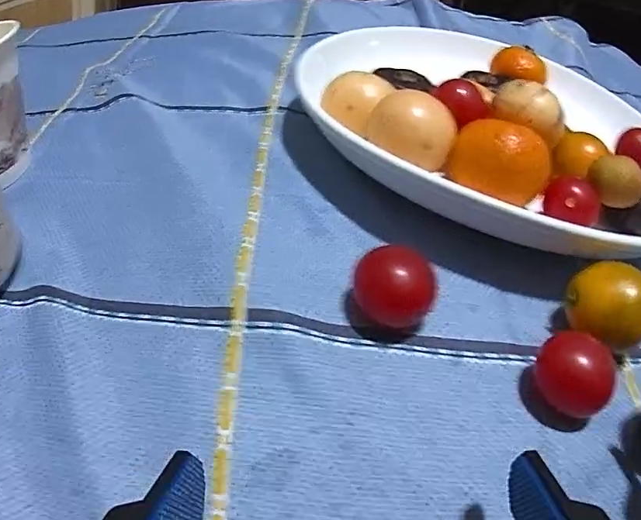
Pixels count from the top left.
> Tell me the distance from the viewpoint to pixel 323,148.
That's 25.3cm.
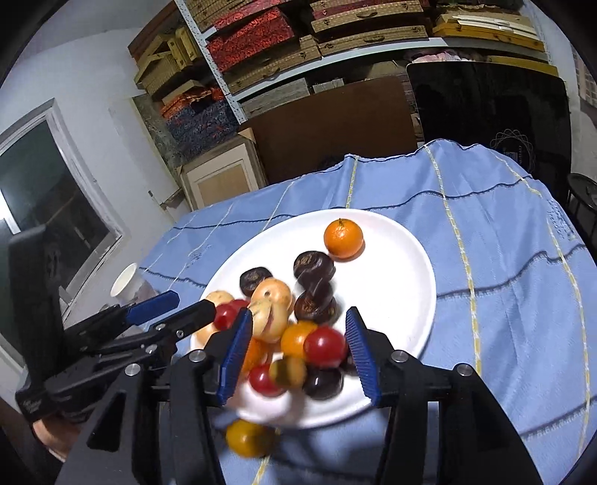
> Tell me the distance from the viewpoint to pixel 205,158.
That's 125.2cm.
